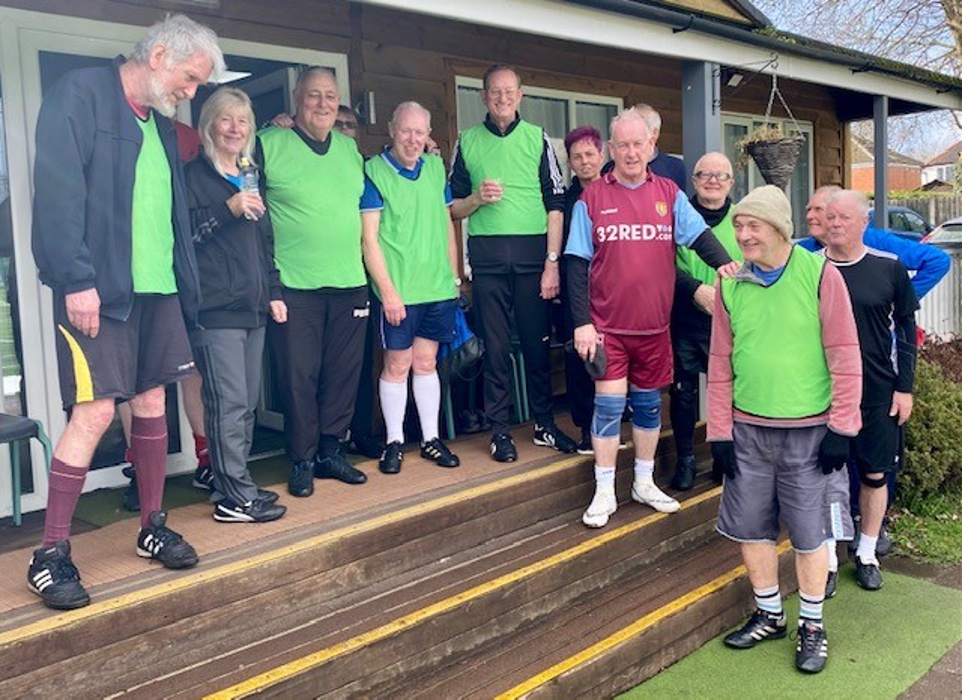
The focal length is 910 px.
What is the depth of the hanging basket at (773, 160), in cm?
507.8
